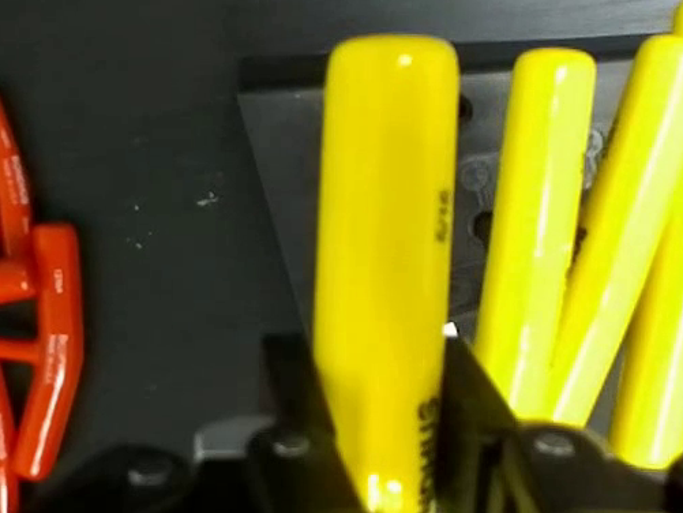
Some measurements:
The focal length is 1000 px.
depth of the surface at (436, 429) (cm) ... 15.7
the surface at (541, 205) depth from viewpoint (cm) ... 20.3
viewer distance to the surface at (432, 407) (cm) ... 15.5
